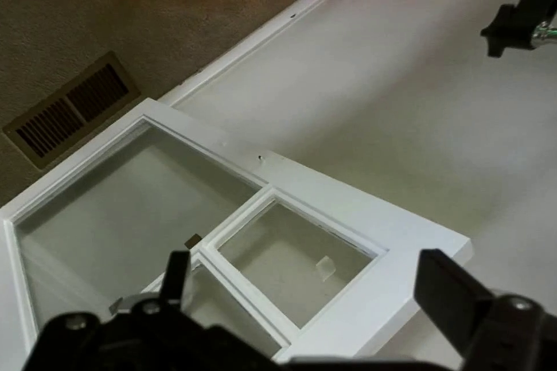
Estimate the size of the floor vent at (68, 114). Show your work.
Real span ≈ 33.1 cm
Opposite edges: (21, 149), (126, 73)
Apparent span = √((126 - 21)² + (149 - 73)²) = 130 px
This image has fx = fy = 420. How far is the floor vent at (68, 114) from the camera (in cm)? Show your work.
Distance = focal length × real span / apparent span = 420 × 33.1 / 130 = 106.9 cm
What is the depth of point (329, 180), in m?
0.54
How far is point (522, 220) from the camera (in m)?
0.50
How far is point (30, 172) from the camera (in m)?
1.08
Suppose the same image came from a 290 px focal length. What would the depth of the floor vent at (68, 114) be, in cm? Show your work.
Distance = focal length × real span / apparent span = 290 × 33.1 / 130 = 73.8 cm
